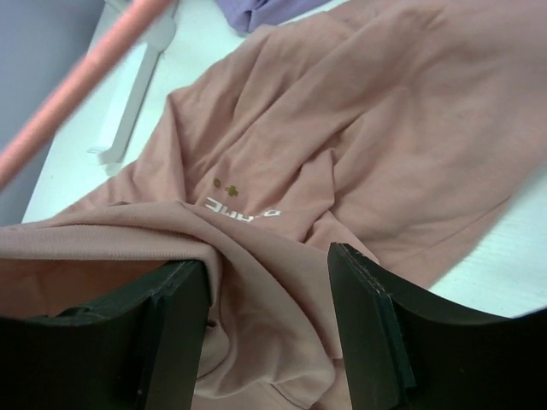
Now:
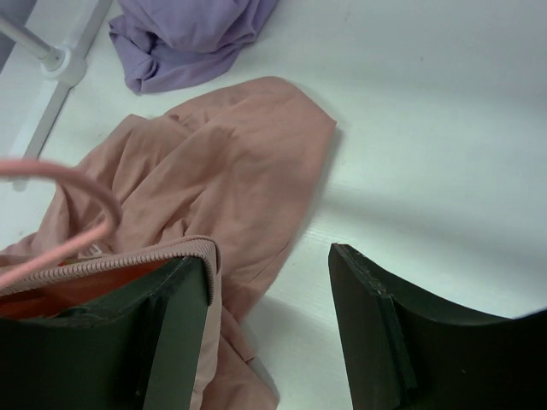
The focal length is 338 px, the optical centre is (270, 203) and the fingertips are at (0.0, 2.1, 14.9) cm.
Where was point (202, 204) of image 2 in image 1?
[363, 130]
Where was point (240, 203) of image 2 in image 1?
[430, 129]
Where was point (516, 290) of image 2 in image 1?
out of view
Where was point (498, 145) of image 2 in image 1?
out of view
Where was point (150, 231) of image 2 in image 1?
[289, 165]
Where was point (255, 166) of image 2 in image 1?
[473, 69]
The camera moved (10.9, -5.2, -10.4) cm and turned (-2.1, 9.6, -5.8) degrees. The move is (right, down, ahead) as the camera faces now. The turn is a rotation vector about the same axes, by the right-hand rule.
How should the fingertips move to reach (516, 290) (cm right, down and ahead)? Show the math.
In image 1: out of view, so can't triangulate
Estimated depth: about 25.8 cm
Right of the camera: about 19.1 cm
Down from the camera: about 6.8 cm
Offset = (right, down, depth) - fingertips = (19.1, 6.8, 25.8) - (0.0, 2.1, 14.9) = (19.1, 4.7, 10.9) cm
Between the fingers? no
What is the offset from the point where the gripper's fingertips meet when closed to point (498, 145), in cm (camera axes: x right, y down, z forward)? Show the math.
In image 1: out of view, so can't triangulate
Estimated depth: about 28.9 cm
Right of the camera: about 19.8 cm
Down from the camera: about -5.0 cm
Offset = (right, down, depth) - fingertips = (19.8, -5.0, 28.9) - (0.0, 2.1, 14.9) = (19.8, -7.1, 14.0) cm
Between the fingers? no
